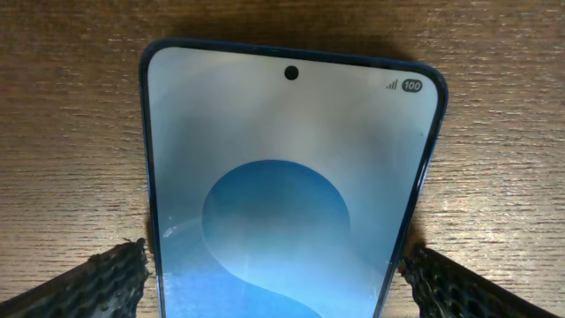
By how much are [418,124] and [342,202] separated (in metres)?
0.03

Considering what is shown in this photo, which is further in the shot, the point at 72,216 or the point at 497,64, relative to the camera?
the point at 72,216

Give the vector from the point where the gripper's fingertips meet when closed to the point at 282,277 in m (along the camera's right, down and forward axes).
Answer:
(0.001, 0.004, -0.003)

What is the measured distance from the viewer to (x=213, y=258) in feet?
0.30

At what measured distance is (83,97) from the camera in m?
0.08

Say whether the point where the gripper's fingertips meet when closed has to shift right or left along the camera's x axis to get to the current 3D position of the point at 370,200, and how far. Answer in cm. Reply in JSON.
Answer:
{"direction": "right", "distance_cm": 2.5}

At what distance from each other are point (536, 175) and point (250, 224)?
87 mm

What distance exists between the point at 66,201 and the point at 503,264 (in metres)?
0.15

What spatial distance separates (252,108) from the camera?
0.07 meters

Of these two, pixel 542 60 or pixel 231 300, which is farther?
pixel 231 300

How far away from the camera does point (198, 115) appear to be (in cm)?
7.4

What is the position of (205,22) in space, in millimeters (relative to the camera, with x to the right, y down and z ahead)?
(-20, -36, 74)

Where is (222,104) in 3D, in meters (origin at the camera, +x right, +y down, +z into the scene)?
(-0.016, -0.014, 0.073)

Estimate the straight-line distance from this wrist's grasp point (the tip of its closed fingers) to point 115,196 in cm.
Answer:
5.9

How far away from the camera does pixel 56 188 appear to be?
0.10 m

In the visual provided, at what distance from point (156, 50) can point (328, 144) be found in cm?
4.9

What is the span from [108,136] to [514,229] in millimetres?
132

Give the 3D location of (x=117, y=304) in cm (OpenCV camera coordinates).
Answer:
(-4.8, 4.2, 8.3)

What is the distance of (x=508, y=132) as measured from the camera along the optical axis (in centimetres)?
8.1

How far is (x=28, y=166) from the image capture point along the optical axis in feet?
0.31

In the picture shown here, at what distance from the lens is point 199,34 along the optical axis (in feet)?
0.25

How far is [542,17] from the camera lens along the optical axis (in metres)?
0.07

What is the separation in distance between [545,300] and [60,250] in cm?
17.7
